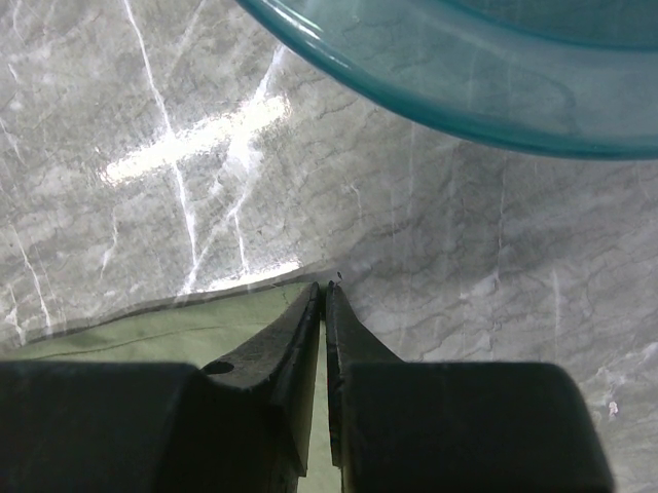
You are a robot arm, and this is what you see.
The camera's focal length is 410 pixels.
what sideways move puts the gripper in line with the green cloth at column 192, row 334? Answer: From here, 0.055 m left.
